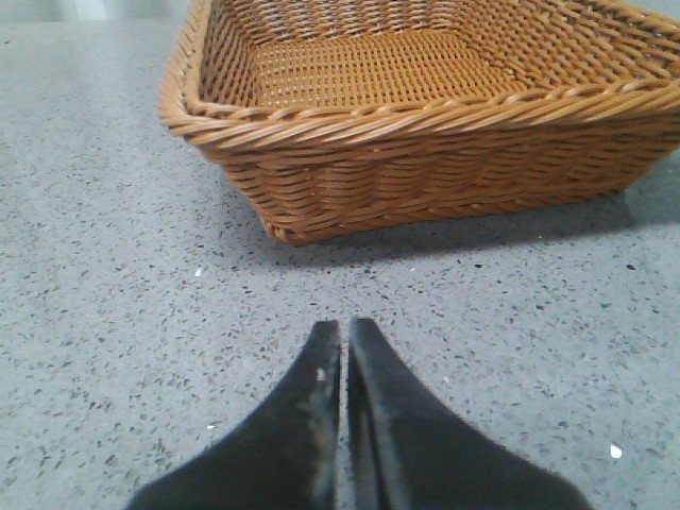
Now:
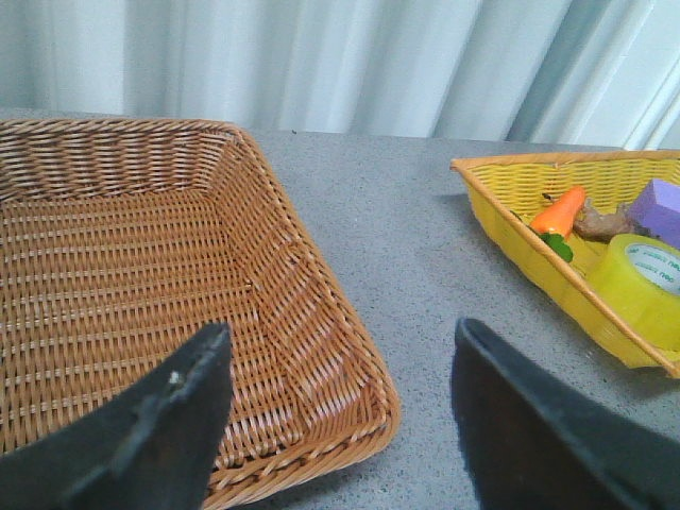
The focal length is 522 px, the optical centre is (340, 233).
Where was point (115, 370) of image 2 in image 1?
hidden
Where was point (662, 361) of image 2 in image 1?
out of view
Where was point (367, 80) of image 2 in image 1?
out of view
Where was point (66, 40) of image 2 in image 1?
out of view
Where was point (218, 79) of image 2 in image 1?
out of view
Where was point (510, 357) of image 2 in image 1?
on the gripper
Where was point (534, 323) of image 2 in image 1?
out of view
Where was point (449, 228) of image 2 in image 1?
out of view
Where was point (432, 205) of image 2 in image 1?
out of view
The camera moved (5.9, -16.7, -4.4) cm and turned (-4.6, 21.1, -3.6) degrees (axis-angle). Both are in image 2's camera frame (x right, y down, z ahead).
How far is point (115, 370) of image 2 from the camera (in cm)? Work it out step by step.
In image 1: hidden, so can't triangulate
Depth: about 32.0 cm
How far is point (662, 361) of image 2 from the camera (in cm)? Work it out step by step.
In image 1: out of view, so can't triangulate
Depth: about 38.0 cm
